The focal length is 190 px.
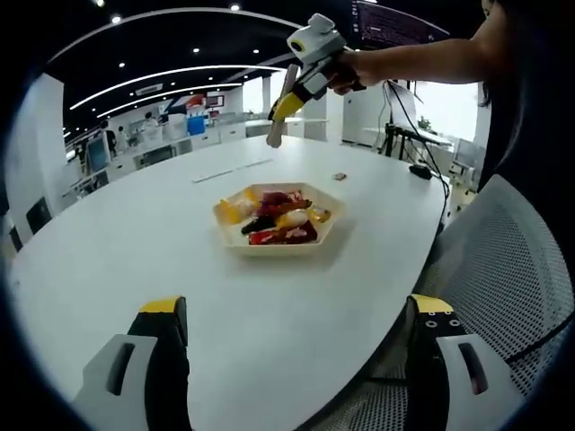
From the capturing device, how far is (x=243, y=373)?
0.12 meters

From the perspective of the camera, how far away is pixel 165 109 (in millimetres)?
4682

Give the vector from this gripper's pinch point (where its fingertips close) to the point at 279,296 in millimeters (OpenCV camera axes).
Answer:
(-14, 38, 75)

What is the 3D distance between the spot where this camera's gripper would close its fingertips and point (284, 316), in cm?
7.4

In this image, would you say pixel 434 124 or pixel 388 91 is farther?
pixel 434 124

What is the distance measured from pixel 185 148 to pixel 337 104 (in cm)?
328.4

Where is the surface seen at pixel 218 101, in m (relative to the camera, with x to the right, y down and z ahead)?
(-2.095, -3.219, 4.245)

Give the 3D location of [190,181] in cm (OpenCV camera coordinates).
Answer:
(-32.1, -11.2, 52.1)

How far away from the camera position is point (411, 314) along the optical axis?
86 millimetres

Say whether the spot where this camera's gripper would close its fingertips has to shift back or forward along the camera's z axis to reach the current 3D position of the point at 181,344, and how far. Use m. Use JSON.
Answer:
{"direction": "back", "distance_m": 0.059}

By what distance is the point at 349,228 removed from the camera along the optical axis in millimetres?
308

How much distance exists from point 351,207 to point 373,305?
0.22 meters

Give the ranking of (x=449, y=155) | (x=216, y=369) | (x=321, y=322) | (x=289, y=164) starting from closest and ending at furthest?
(x=216, y=369) → (x=321, y=322) → (x=289, y=164) → (x=449, y=155)

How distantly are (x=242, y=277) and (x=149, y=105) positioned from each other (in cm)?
747.7

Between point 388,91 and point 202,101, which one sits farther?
point 202,101

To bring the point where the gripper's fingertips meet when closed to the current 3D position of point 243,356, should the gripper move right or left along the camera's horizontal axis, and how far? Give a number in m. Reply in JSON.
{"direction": "left", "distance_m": 0.044}

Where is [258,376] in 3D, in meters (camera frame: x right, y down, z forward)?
(-0.031, 0.138, 0.120)

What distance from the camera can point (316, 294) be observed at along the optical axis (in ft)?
0.66

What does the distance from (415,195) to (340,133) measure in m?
4.14

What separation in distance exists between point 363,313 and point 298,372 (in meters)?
0.09

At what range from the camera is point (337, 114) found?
148.26 inches

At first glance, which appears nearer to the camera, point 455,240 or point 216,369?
point 216,369

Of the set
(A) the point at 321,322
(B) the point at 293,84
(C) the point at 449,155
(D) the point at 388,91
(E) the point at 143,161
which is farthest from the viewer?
(E) the point at 143,161

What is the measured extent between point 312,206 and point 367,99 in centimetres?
467.8

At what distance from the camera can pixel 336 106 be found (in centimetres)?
365.9

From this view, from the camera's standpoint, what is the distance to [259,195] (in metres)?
0.38

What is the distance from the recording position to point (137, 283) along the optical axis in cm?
19.1
